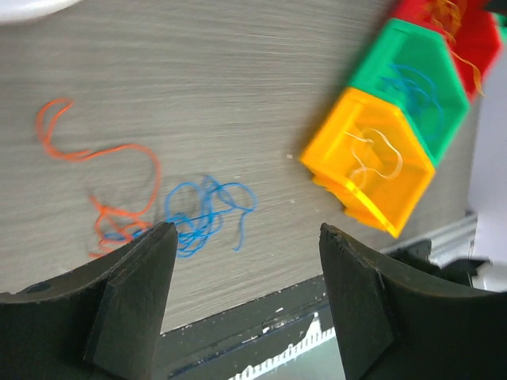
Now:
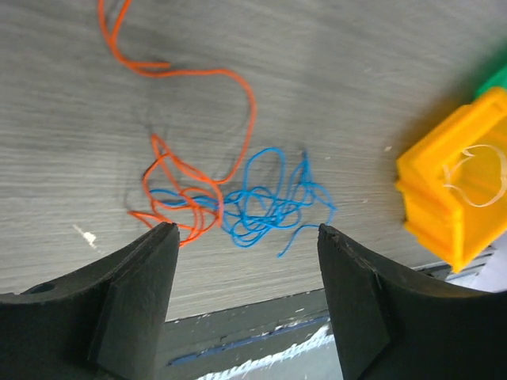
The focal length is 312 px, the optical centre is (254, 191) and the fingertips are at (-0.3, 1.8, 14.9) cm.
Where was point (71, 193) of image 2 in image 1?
[49, 246]
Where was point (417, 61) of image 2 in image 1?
[277, 91]
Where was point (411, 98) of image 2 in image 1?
[287, 116]
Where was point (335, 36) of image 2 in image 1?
[201, 97]
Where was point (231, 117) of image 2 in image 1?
[143, 170]
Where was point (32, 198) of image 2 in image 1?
[26, 255]
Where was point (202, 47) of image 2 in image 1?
[108, 134]
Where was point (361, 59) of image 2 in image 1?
[230, 104]
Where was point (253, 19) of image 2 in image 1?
[136, 107]
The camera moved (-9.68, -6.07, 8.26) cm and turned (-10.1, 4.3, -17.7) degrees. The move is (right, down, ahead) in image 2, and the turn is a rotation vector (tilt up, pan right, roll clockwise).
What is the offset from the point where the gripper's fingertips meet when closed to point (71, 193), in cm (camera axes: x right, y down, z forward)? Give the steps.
Match in image 1: (49, 246)
Lens distortion: small
Corrected for the turn = (49, 246) rotated by (10.1, -4.3, 17.7) degrees = (14, 121)
Disparity in y = 121 - 193 = -72 px
Pixels from centre = 121 - 191 = -70 px
Depth = (focal length × move down - pixels from centre × move ahead) / disparity = (312 × (-6.07) - (-70) × 8.26) / (-72) = (-1893.84 - (-578.2)) / (-72) = -1315.64 / (-72) = 18.3 cm
Right of the camera = (x - centre x) × depth / focal length = (71 - 254) × 18.3 / 312 = -10.7 cm
Down from the camera = (y - centre y) × depth / focal length = (193 - 191) × 18.3 / 312 = 0.1 cm
Offset = (right, down, depth) - fingertips = (-10.7, 0.1, 18.3) - (-0.3, 1.8, 14.9) = (-10.4, -1.7, 3.4) cm
Would the fingertips close on that exact spot? no
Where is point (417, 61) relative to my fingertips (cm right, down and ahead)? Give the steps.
Match in image 1: (277, 91)
Lens distortion: small
Corrected for the turn = (277, 91) rotated by (10.1, -4.3, 17.7) degrees = (295, 37)
Disparity in x = 295 - 417 = -122 px
Pixels from centre = 295 - 254 = 41 px
Depth = (focal length × move right - pixels from centre × move ahead) / disparity = (312 × (-9.68) - 41 × 8.26) / (-122) = (-3020.16 - 338.66) / (-122) = -3358.82 / (-122) = 27.5 cm
Right of the camera ≈ 14.6 cm
Down from the camera ≈ -11.6 cm
Offset = (right, down, depth) - fingertips = (14.6, -11.6, 27.5) - (-0.3, 1.8, 14.9) = (14.9, -13.4, 12.6) cm
Would the fingertips close on that exact spot? no
